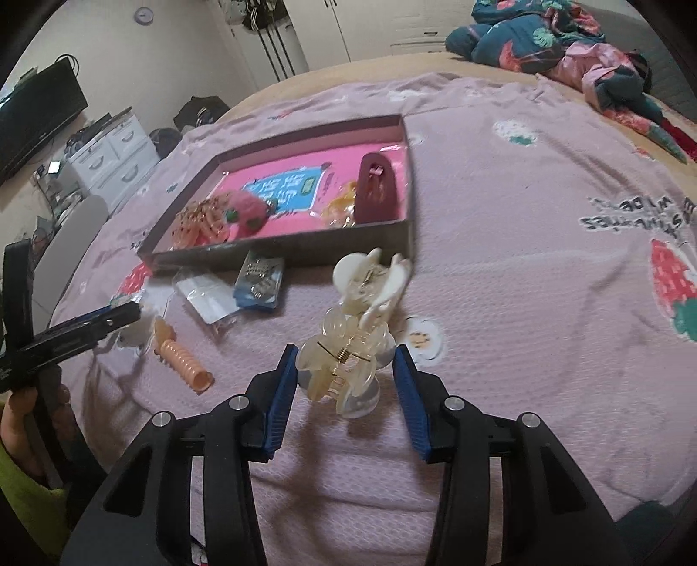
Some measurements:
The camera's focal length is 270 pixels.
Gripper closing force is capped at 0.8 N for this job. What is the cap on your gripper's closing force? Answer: 0.8 N
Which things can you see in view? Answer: A bed, an open box, hair clips, small packets, a coil, a bundled blanket, drawers, a screen and a wall clock.
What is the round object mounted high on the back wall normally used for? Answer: Telling the time
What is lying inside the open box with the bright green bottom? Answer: The box's bottom is pink, not green; it holds hair accessories and a blue card.
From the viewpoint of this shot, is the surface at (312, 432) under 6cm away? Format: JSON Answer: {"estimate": false}
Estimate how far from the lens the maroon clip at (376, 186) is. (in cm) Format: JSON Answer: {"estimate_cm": 21.6}
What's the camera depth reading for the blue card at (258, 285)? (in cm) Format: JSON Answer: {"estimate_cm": 18.6}
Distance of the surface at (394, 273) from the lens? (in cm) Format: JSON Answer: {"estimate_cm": 14.6}
